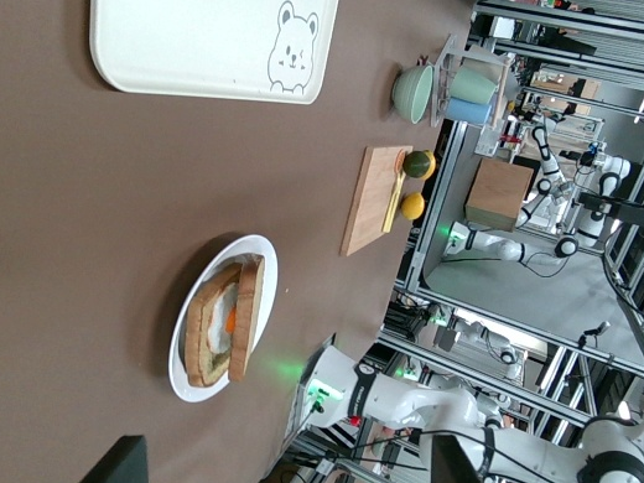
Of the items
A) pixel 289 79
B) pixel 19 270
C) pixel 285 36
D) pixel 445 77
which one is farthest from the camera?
pixel 445 77

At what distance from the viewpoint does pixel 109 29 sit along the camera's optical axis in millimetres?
358

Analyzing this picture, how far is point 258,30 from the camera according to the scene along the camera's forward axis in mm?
523

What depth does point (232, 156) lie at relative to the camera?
1.842 ft

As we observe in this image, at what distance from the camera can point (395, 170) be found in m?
1.187

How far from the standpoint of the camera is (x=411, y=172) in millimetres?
1229

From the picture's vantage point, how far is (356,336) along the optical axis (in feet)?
4.831

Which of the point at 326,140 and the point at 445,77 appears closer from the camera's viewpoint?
the point at 326,140

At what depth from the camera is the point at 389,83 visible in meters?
0.990

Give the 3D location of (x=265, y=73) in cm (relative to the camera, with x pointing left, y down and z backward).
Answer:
(6.5, -19.4, -56.3)

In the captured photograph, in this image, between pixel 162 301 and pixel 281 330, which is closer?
pixel 162 301

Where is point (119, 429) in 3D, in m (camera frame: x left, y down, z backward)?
(0.225, 0.209, -0.522)

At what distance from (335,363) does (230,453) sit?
355 millimetres

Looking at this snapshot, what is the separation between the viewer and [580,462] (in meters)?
0.971

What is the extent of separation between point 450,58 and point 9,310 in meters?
1.227

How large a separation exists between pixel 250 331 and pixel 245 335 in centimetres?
2.4

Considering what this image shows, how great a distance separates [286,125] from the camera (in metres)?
0.654

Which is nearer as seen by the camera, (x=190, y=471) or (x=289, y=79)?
(x=289, y=79)

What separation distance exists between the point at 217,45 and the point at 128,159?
14.6cm

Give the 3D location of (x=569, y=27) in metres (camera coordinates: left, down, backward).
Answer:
(-0.710, -0.613, -1.395)

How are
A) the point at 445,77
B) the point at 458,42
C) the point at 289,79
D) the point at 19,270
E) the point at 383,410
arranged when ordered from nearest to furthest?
1. the point at 19,270
2. the point at 289,79
3. the point at 383,410
4. the point at 445,77
5. the point at 458,42

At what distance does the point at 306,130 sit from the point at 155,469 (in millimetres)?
515

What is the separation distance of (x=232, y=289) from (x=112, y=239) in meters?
0.190
